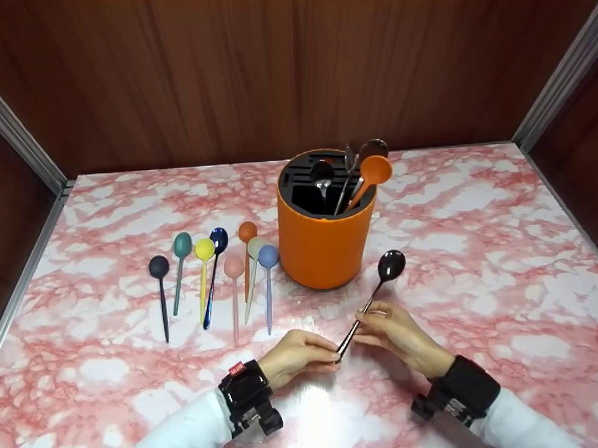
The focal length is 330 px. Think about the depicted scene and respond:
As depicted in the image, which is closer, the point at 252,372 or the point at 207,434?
the point at 207,434

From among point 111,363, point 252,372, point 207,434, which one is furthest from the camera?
point 111,363

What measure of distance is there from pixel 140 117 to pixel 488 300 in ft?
2.597

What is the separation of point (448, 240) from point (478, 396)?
1.103ft

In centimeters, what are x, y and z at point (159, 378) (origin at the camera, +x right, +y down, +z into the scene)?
(-23.1, 25.5, 52.0)

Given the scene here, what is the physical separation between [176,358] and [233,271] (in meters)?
0.181

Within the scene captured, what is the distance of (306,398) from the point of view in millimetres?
508

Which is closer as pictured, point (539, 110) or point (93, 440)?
point (93, 440)

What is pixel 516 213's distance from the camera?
72.6cm

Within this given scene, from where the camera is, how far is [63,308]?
0.588m

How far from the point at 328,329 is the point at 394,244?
226 millimetres

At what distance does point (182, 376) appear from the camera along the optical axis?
52.3 centimetres

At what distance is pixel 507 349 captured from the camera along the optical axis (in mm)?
558

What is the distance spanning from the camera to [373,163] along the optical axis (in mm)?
437

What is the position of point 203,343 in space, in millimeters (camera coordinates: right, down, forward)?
(-168, 207, 555)

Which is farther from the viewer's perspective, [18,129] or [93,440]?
[18,129]

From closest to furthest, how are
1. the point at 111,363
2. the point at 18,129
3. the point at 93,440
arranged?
1. the point at 93,440
2. the point at 111,363
3. the point at 18,129

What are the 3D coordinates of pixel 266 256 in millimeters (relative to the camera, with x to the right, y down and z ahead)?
(-67, 64, 647)

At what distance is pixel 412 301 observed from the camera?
1.983 feet

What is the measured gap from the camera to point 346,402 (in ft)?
1.657

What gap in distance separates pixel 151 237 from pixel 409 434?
0.588 meters

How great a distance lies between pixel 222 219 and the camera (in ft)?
2.352

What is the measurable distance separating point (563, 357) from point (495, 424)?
0.812 ft
